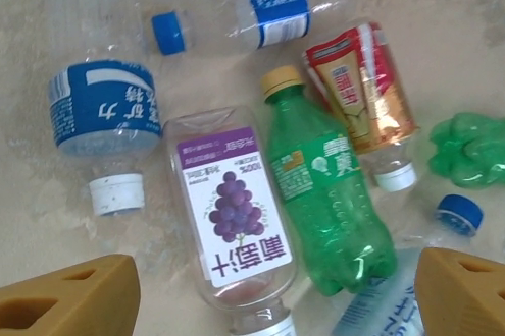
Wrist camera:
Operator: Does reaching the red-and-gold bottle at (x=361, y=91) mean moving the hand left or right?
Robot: right
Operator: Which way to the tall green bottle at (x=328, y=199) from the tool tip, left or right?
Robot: right
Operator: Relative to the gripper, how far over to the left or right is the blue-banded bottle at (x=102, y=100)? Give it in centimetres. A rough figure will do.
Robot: 10 cm to the left
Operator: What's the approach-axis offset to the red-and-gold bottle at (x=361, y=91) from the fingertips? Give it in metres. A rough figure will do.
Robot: 0.20 m
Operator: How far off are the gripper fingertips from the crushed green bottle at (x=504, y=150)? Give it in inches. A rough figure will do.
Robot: 11 in
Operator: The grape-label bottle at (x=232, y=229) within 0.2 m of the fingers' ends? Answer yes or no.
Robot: yes
